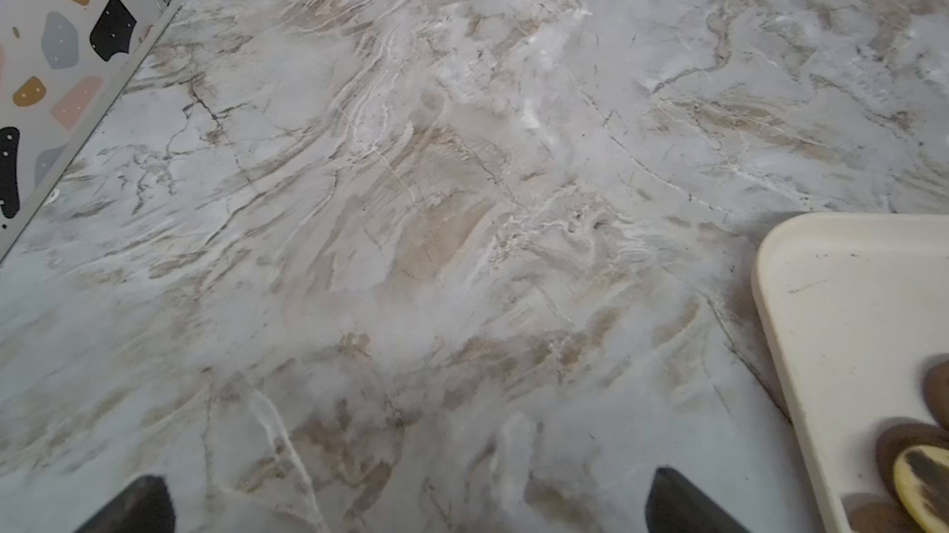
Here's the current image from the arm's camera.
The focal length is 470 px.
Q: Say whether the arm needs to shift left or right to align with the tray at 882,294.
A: Right.
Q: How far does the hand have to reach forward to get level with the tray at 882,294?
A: Roughly 8.3 centimeters.
